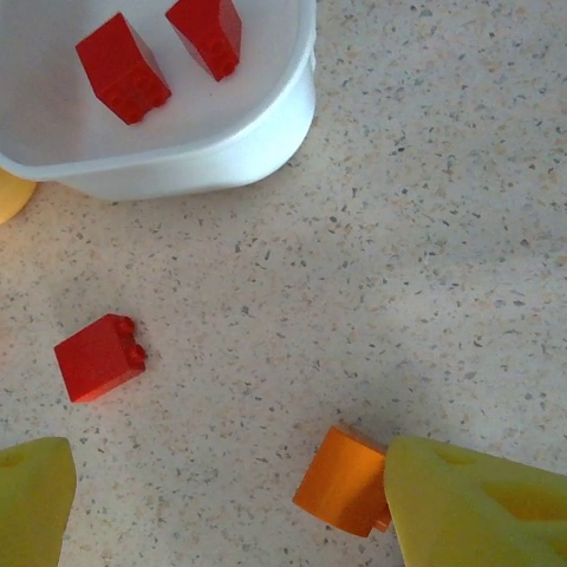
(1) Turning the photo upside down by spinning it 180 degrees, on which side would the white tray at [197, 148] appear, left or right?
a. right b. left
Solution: a.
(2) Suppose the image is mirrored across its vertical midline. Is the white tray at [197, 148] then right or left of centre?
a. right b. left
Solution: a.
